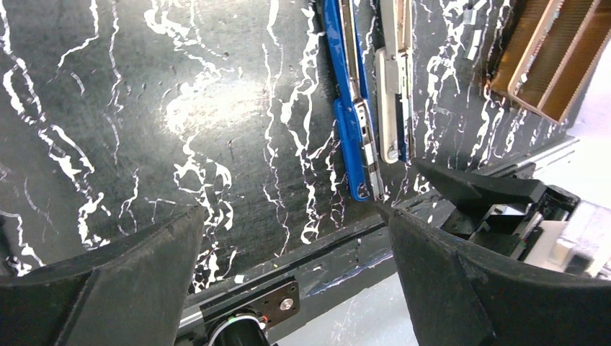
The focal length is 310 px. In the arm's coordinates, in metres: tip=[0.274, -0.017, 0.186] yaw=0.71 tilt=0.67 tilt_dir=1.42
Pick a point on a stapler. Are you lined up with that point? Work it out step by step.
Stapler: at (353, 108)
Spot straight below the gripper: (199, 124)
Error right in the image ≈ 0.153 m
Error up in the image ≈ 0.000 m
Image right, in the arm's axes = (cos(yaw), sin(yaw)) = (cos(0.71), sin(0.71)) = (0.758, 0.652)
Image up, in the arm's axes = (-sin(yaw), cos(yaw)) = (-0.652, 0.758)
Move = error right × image right + error up × image up = 0.153 × (0.758, 0.652) + 0.000 × (-0.652, 0.758) = (0.116, 0.100) m
New position = tip + move = (0.274, -0.017) + (0.116, 0.100) = (0.390, 0.083) m
Length of the move = √(0.116² + 0.100²) = 0.153 m
Lined up (within 0.02 m)? 0.153 ≥ 0.02, so no
